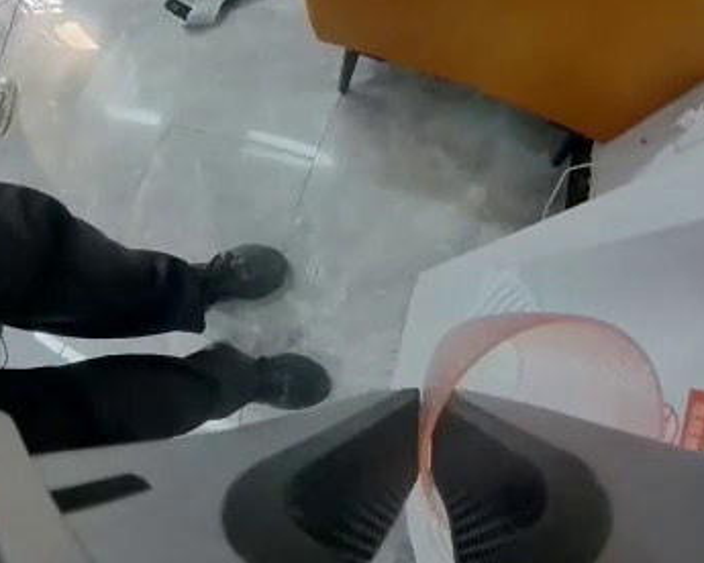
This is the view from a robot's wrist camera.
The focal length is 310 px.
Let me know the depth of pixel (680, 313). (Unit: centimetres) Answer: 7.1 cm from the camera.
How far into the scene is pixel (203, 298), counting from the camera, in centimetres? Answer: 58.3 cm from the camera.
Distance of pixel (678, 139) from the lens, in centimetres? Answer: Close to 27.5 cm.
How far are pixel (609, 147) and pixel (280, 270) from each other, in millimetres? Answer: They're about 752 mm apart.
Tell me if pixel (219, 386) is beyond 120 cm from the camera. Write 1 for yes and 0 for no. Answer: 0
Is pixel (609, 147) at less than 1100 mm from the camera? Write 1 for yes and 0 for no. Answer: 1
